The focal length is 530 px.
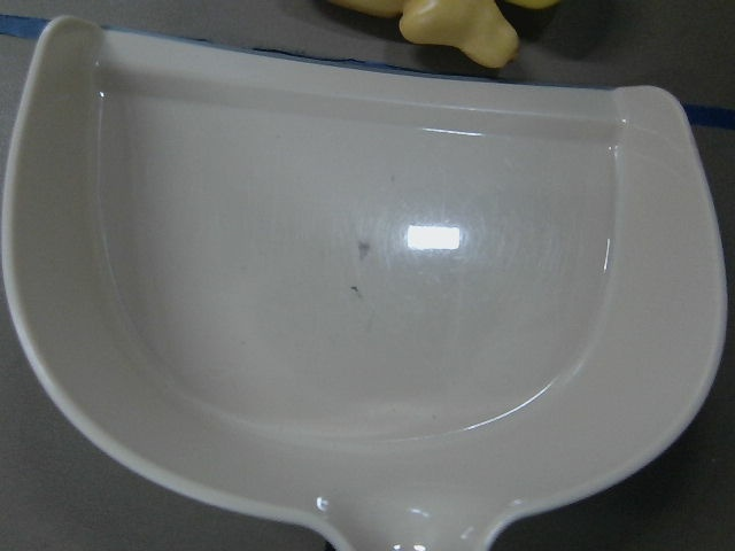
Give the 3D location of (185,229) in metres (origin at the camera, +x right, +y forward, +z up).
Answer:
(-0.070, 0.206, 0.019)

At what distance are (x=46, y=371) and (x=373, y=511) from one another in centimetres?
10.5

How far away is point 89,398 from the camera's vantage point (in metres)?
0.161

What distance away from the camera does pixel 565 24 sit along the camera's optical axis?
243 mm

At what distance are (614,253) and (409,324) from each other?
0.301 ft

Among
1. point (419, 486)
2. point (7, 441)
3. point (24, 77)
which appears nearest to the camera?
point (419, 486)

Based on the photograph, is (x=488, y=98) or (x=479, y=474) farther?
(x=488, y=98)

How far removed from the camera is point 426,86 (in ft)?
0.733

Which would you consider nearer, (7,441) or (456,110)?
(7,441)

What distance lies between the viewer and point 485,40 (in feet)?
0.718

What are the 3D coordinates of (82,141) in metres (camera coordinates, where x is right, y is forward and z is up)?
(-0.110, 0.206, 0.053)

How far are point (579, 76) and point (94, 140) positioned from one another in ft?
0.679

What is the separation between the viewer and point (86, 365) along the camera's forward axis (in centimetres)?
17.1

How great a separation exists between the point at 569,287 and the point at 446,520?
10.7cm

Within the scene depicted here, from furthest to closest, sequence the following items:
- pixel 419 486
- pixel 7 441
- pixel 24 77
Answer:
1. pixel 24 77
2. pixel 7 441
3. pixel 419 486

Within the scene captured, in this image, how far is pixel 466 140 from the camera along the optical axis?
223 mm

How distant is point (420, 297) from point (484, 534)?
0.087 metres

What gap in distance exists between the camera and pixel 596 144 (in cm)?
22.8

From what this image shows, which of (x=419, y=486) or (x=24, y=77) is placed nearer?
(x=419, y=486)

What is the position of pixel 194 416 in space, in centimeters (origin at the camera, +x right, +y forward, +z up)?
(-6.0, 18.5, -4.8)

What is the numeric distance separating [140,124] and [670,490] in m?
0.254

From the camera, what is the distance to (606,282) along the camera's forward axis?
0.218 metres

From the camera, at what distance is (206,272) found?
0.203 meters
